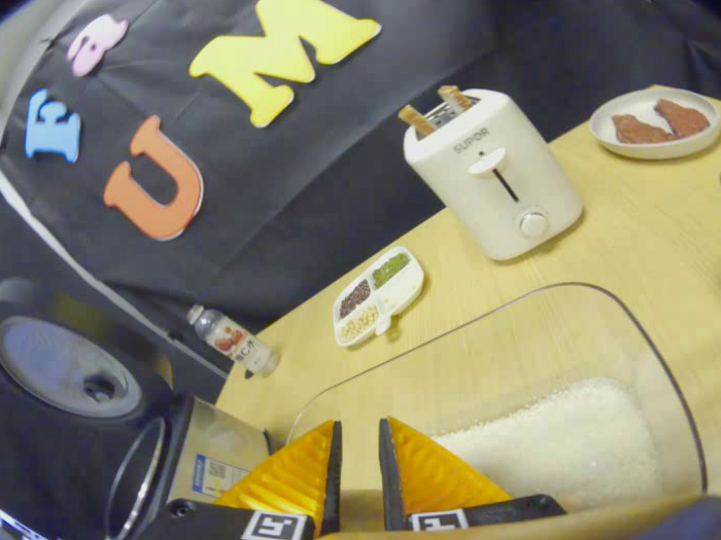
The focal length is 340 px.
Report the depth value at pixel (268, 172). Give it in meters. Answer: It's 0.663m away.
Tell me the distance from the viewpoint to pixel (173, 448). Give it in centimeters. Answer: Looks like 20.2cm.
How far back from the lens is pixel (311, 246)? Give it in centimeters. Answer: Somewhere near 73.5cm.
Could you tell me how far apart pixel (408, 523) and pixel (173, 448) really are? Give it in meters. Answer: ~0.241m
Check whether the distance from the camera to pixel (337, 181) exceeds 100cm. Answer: nope
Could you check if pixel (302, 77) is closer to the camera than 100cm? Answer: yep
